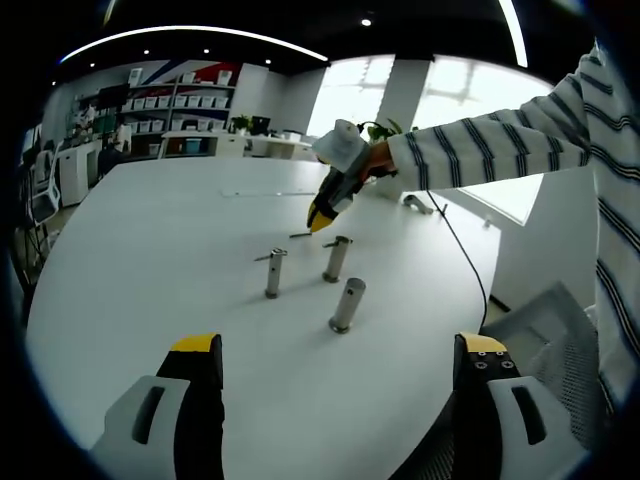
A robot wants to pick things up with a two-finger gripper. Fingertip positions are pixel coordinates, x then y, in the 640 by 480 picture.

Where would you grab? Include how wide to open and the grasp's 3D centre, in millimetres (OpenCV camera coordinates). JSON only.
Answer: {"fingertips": [[319, 246], [353, 271]], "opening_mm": 65, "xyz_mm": [2, 19, 292]}

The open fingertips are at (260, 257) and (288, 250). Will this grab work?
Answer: No

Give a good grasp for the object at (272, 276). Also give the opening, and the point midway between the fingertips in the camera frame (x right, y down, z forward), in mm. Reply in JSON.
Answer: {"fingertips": [[262, 262], [285, 286]], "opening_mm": 48, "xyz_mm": [-69, 33, 231]}

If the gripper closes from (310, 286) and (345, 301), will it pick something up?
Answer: No

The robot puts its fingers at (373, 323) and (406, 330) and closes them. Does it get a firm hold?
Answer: No

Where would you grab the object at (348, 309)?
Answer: [[329, 297], [366, 312]]

